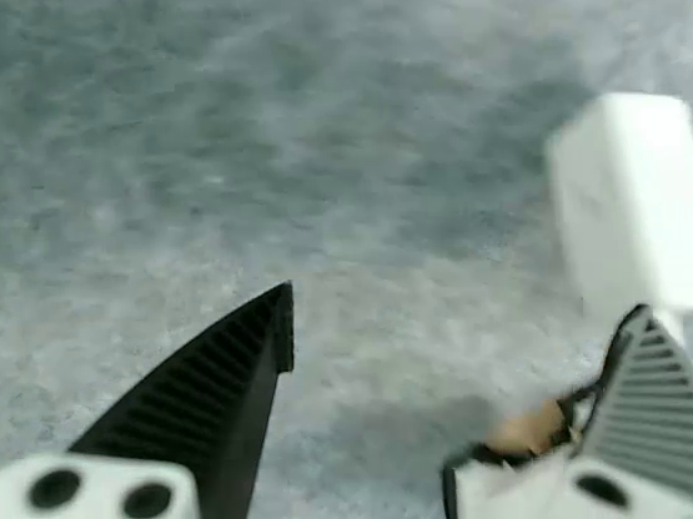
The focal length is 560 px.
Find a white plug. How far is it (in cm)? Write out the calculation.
Pixel: (632, 191)
Opposite edges: (614, 94), (653, 305)
Apparent span = sqrt((653 - 614)**2 + (305 - 94)**2) = 215 px
True span ~ 4.8 cm
Distance from the camera = focal length * true span / apparent span = 560 * 4.8 / 215 = 12.5 cm
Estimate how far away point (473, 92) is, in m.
0.141
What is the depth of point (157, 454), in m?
0.081
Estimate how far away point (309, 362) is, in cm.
18.8
